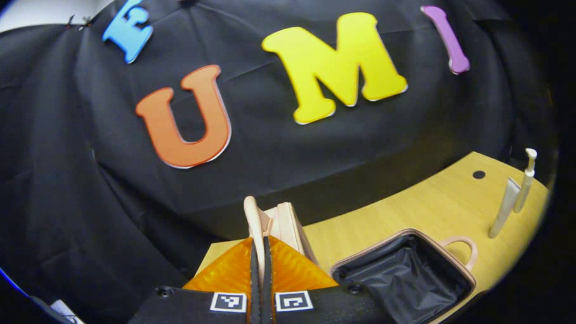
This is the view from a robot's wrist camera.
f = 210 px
How much further away from here is pixel <174, 56> than the small beige hard-shell suitcase @ <406, 275>?
A) 12.4 cm
B) 6.9 cm
A) 12.4 cm
Distance of the pale yellow wood-grain counter @ <429, 205> from the lens?
A) 65.1 cm
B) 129.2 cm
C) 91.7 cm
D) 46.2 cm
D) 46.2 cm
Give me the range from the camera to pixel <136, 279>.
A) 41.2 cm
B) 82.3 cm
A) 41.2 cm
